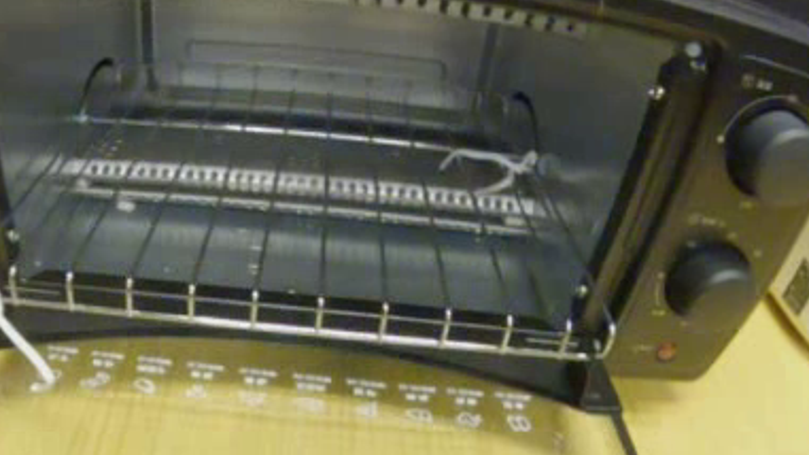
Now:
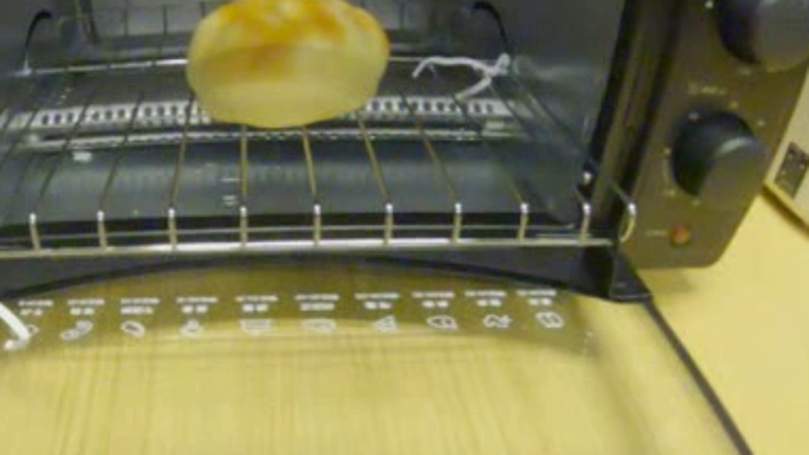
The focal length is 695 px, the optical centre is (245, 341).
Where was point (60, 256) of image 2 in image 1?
[89, 312]
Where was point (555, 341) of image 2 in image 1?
[526, 440]
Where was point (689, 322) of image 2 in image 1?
[657, 434]
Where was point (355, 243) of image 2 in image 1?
[352, 334]
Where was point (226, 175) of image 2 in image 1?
[254, 243]
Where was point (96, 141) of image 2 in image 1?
[140, 194]
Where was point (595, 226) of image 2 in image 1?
[577, 340]
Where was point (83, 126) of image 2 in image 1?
[130, 179]
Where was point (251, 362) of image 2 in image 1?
[248, 426]
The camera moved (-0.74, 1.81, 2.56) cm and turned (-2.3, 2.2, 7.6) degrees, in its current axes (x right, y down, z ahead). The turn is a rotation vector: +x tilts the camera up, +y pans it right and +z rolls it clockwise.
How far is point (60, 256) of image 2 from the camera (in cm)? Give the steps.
Same point in image 1: (89, 312)
Lens distortion: too large to triangulate
Depth ≈ 23.7 cm
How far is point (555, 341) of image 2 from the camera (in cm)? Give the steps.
Same point in image 1: (526, 440)
Lens distortion: too large to triangulate
Depth ≈ 24.2 cm
